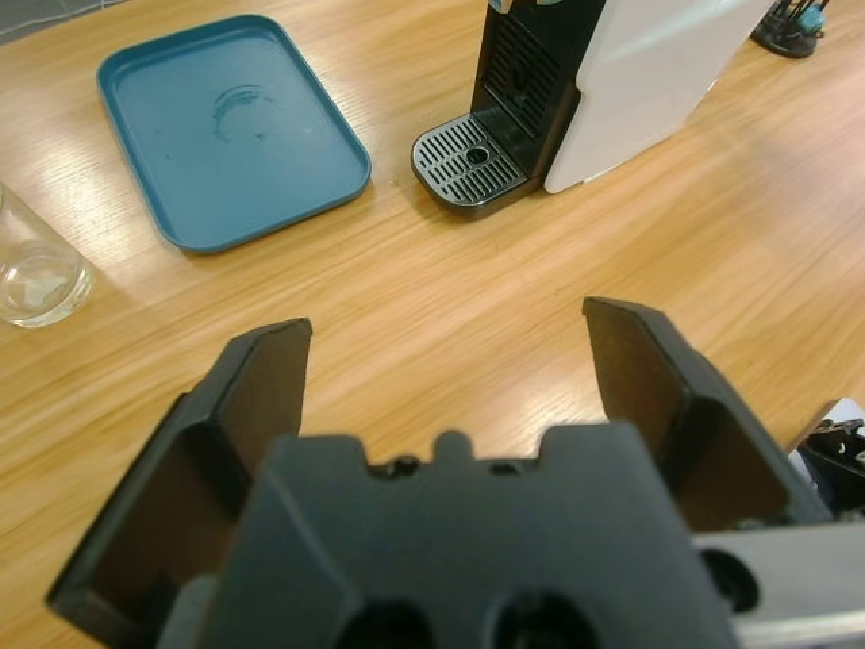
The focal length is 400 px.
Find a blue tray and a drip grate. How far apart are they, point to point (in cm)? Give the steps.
Blue tray: pixel (231, 129), depth ≈ 34.1 cm
Drip grate: pixel (469, 165), depth ≈ 32.8 cm
Offset across the image ≈ 20.6 cm
Depth offset = 34.1 - 32.8 = 1.3 cm
Straight-line distance = √(offset across the image² + depth offset²) = √(20.6² + 1.3²) = 20.6 cm
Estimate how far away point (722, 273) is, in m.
0.348
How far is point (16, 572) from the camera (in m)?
0.223
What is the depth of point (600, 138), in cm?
31.5
